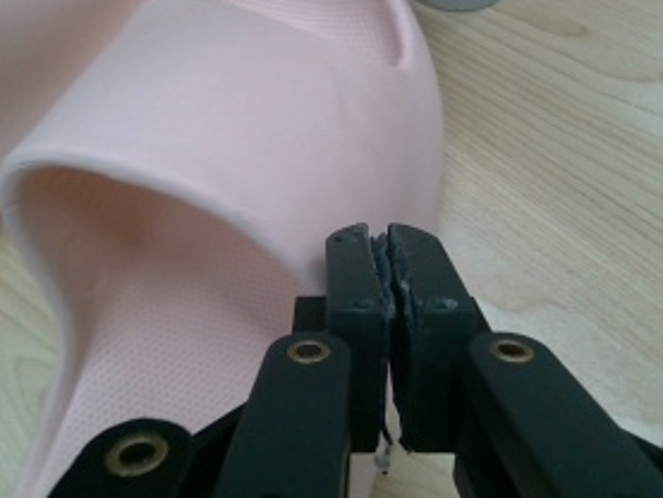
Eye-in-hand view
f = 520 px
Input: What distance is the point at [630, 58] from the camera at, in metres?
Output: The camera is 0.190 metres from the point at [630, 58].
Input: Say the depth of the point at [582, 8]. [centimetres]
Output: 20.0 centimetres, roughly.
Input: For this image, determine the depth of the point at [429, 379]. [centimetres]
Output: The depth is 7.8 centimetres.
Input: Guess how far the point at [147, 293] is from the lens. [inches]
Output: About 6.7 inches.
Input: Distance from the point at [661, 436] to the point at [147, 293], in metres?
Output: My estimate is 0.161 metres.
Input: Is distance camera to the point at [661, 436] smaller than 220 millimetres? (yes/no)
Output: Yes
